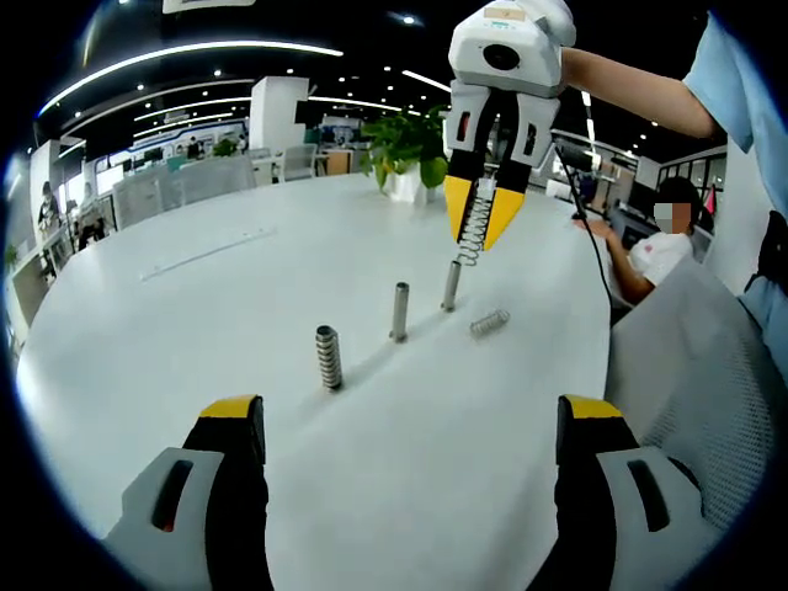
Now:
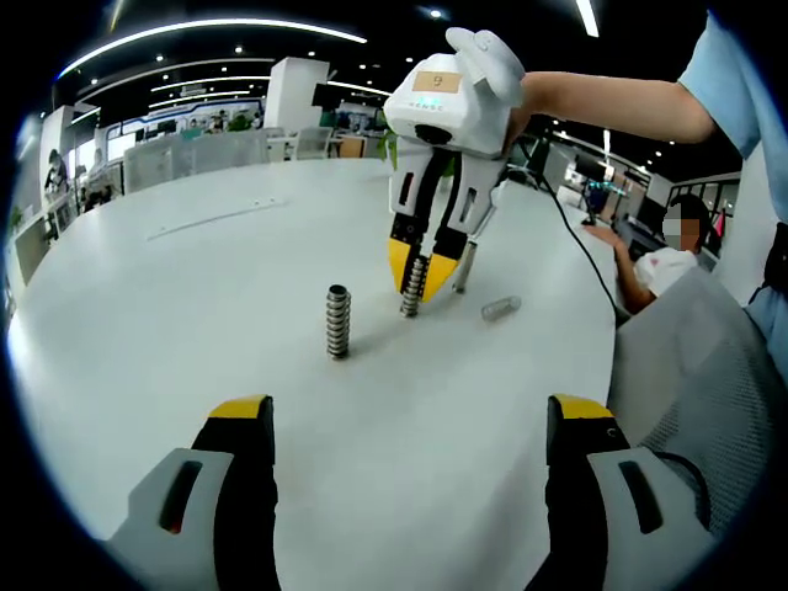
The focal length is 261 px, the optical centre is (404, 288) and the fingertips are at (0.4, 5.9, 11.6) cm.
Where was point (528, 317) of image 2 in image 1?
[520, 328]
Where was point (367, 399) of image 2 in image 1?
[363, 427]
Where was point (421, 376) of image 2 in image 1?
[416, 399]
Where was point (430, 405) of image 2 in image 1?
[424, 428]
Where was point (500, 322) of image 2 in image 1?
[491, 337]
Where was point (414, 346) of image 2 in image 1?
[407, 370]
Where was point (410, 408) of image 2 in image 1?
[406, 432]
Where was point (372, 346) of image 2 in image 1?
[366, 375]
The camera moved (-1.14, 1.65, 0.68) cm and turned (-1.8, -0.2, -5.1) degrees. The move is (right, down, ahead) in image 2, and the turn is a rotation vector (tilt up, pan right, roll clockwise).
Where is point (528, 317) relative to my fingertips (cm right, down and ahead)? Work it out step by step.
Match in image 1: (520, 328)
Lens distortion: too large to triangulate
Depth ≈ 27.0 cm
Right of the camera ≈ 14.0 cm
Down from the camera ≈ 3.3 cm
Offset = (right, down, depth) - fingertips = (14.0, 3.3, 27.0) - (0.4, 5.9, 11.6) = (13.6, -2.6, 15.4) cm
Between the fingers? no
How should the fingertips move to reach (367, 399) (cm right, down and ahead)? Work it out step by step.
Match in image 1: (363, 427)
Lens distortion: too large to triangulate
Depth ≈ 15.9 cm
Right of the camera ≈ -2.4 cm
Down from the camera ≈ 7.3 cm
Offset = (right, down, depth) - fingertips = (-2.4, 7.3, 15.9) - (0.4, 5.9, 11.6) = (-2.8, 1.4, 4.3) cm
Between the fingers? no
